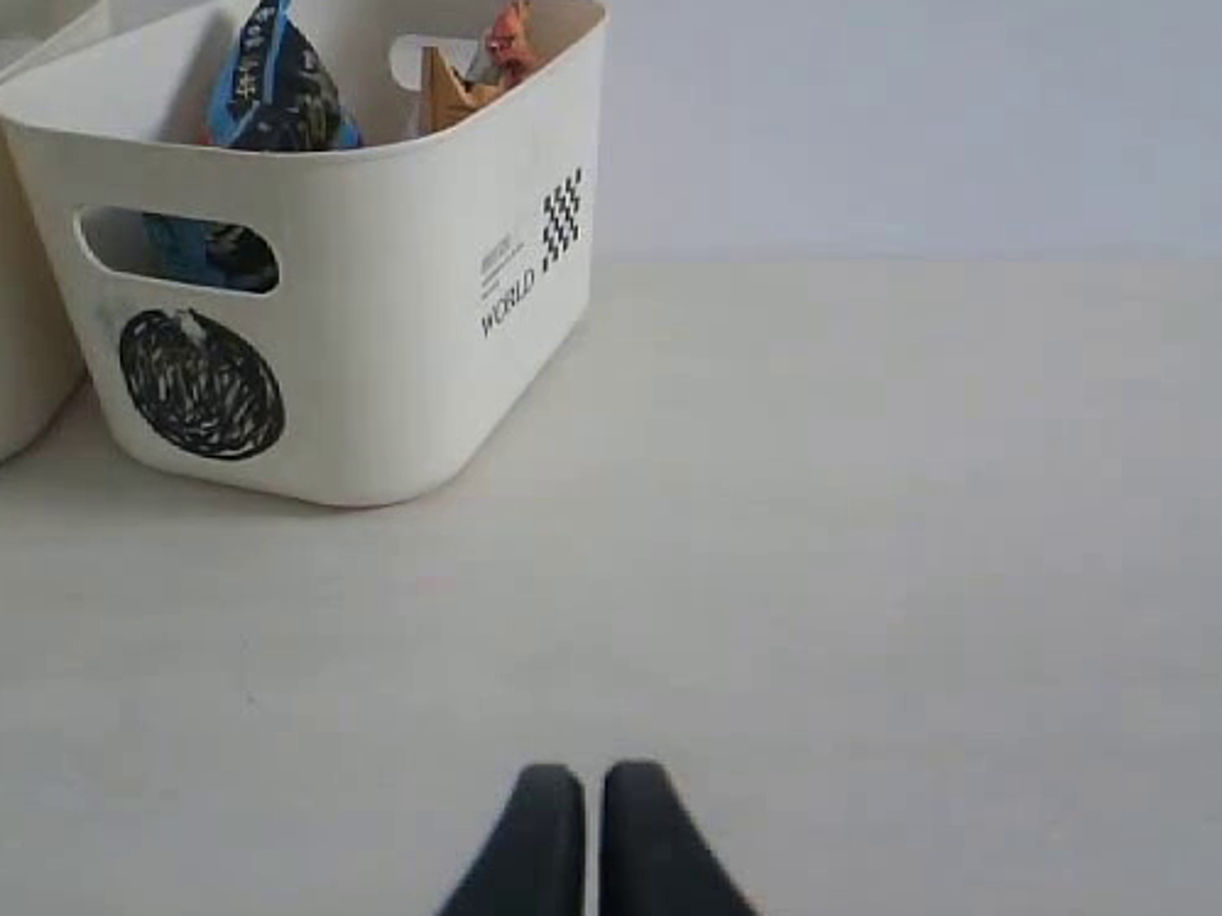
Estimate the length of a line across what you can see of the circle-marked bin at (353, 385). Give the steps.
Actual size ≈ 22.9 cm
Edges: (50, 247), (588, 247)
Size in pixels = 588 − 50 = 538 px
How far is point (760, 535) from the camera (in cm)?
45.6
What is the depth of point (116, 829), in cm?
34.3
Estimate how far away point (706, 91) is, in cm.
61.4
